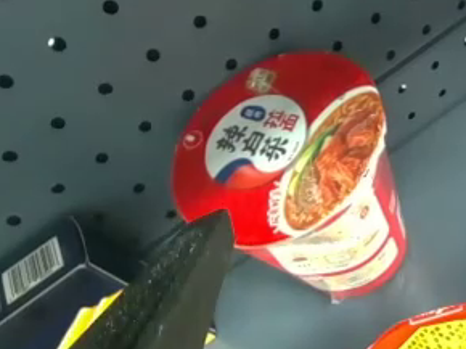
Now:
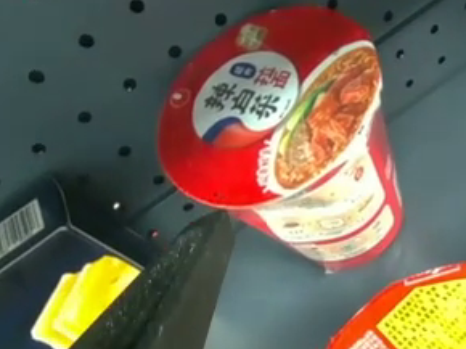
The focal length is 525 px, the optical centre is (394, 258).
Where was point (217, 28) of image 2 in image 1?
[228, 72]
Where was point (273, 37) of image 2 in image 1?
[282, 82]
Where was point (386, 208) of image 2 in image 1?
[390, 240]
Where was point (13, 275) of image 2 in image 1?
[35, 312]
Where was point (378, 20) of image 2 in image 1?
[381, 59]
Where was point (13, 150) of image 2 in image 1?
[35, 191]
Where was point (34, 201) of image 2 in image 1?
[54, 239]
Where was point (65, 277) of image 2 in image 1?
[82, 311]
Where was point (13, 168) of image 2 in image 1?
[34, 207]
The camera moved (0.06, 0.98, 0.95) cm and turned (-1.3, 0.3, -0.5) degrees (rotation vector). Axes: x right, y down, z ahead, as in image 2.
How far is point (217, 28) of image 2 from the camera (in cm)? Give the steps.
In image 1: (228, 72)
Lens distortion: small
Corrected for the turn = (228, 72) rotated by (1.3, -0.3, 0.5) degrees = (225, 57)
Shift in y = 57 - 28 = 29 px
Pixels from centre = 57 - 258 = -201 px
Depth = (focal length * move down - pixels from centre * move ahead) / shift = (525 * 0.98 - (-201) * 0.95) / 29 = (514.5 - (-190.95)) / 29 = 705.45 / 29 = 24.3 cm
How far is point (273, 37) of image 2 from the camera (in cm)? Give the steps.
In image 1: (282, 82)
Lens distortion: small
Corrected for the turn = (282, 82) rotated by (1.3, -0.3, 0.5) degrees = (280, 67)
Shift in y = 67 - 37 = 30 px
Pixels from centre = 67 - 258 = -191 px
Depth = (focal length * move down - pixels from centre * move ahead) / shift = (525 * 0.98 - (-191) * 0.95) / 30 = (514.5 - (-181.45)) / 30 = 695.95 / 30 = 23.2 cm
